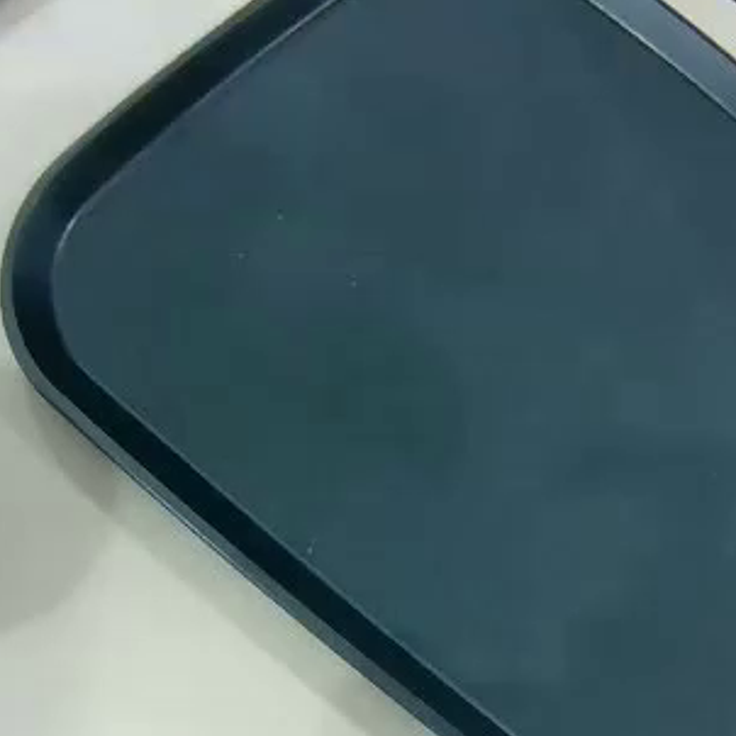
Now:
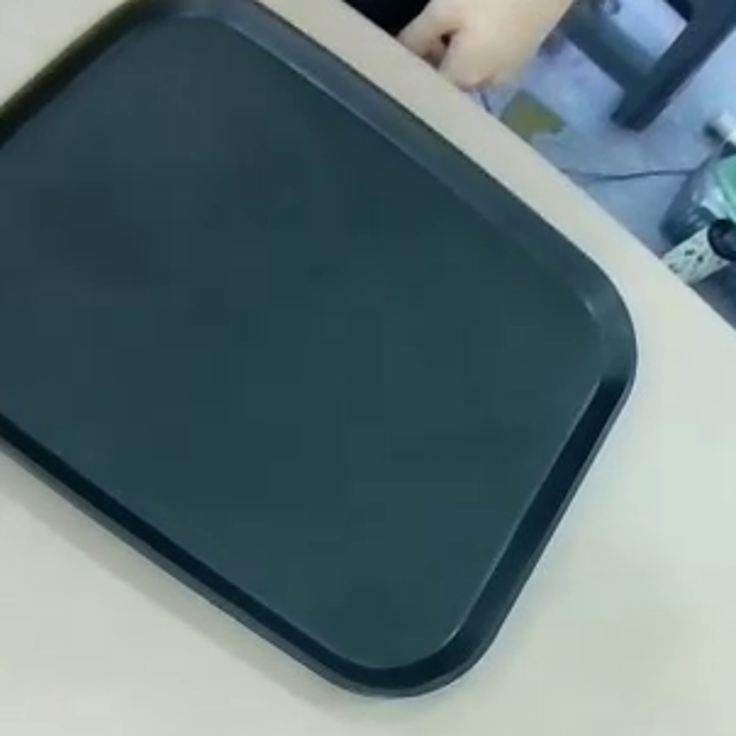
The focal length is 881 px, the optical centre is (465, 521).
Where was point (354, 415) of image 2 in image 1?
[706, 511]
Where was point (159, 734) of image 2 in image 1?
out of view
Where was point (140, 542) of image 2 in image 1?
[393, 690]
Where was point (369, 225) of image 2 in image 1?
[724, 240]
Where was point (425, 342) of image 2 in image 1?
out of view
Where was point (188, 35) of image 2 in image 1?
out of view
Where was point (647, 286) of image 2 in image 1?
out of view
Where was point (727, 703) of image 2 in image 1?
out of view
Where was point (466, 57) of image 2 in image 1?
out of view
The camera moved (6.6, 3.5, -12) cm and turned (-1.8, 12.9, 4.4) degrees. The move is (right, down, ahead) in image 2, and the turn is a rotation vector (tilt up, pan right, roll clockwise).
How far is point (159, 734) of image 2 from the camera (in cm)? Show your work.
In image 1: out of view, so can't triangulate
Depth by eye ≈ 36.1 cm
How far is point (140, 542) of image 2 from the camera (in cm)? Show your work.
In image 1: (393, 690)
Lens distortion: too large to triangulate
Depth by eye ≈ 35.3 cm
